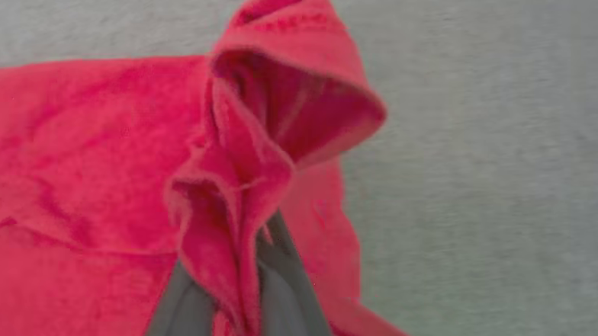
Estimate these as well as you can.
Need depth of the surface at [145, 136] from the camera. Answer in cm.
16.1 centimetres
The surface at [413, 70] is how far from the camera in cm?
18.6 centimetres
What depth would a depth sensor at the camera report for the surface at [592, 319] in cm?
18.1 centimetres
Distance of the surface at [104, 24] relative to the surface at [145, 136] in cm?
7.7 centimetres
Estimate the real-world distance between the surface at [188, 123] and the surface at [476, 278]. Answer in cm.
14.1 centimetres
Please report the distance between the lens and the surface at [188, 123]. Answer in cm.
16.4 centimetres
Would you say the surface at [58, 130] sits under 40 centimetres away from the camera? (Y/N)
Y
